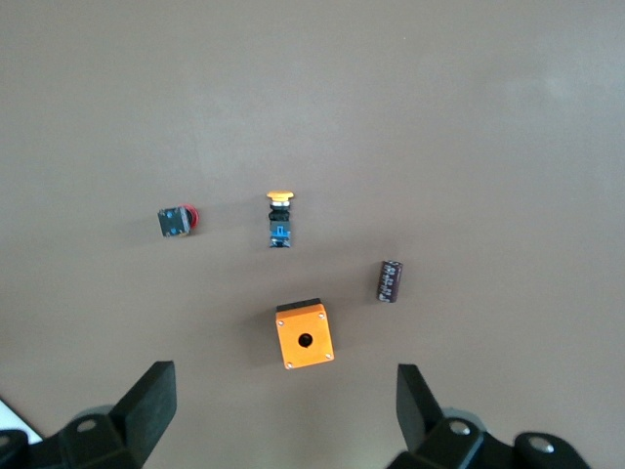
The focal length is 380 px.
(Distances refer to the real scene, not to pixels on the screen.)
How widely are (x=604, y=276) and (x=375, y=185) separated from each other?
440 mm

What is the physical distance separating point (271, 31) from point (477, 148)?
0.357 metres

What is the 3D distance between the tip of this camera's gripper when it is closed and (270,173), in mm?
436

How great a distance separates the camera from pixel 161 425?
5.31 inches

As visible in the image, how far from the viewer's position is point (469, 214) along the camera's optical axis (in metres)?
0.608

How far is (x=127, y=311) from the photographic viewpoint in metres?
0.578

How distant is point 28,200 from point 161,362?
0.531 m

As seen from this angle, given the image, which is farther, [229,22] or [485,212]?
[485,212]

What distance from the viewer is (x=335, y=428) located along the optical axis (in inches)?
25.27

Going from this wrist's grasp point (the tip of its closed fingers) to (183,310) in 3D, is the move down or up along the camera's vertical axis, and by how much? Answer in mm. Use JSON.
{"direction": "down", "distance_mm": 56}

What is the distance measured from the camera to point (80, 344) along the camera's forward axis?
578mm

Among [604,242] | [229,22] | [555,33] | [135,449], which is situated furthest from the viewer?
[604,242]

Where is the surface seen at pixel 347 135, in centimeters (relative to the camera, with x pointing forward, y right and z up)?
(57.1, 4.9, 15.2)

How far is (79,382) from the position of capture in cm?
58.7

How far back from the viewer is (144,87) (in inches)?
20.98

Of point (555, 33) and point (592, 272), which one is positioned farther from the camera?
point (592, 272)

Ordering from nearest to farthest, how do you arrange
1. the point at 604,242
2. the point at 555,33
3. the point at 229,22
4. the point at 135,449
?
the point at 135,449, the point at 229,22, the point at 555,33, the point at 604,242

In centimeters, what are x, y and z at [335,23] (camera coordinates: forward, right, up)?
(54.5, 3.0, 30.8)

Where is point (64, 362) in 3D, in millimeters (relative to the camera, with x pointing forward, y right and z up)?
(580, -388, -197)

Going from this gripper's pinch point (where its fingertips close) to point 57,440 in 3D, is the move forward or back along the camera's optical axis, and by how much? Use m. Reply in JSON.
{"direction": "back", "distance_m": 0.059}

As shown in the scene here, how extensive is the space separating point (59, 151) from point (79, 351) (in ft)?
0.991

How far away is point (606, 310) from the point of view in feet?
2.164

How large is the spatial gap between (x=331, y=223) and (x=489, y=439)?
489 mm

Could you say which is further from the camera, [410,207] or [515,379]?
[515,379]

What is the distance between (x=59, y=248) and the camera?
0.554 m

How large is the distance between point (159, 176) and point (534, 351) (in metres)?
0.687

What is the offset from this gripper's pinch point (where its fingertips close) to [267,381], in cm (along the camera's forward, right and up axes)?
(45.3, -6.7, -17.8)
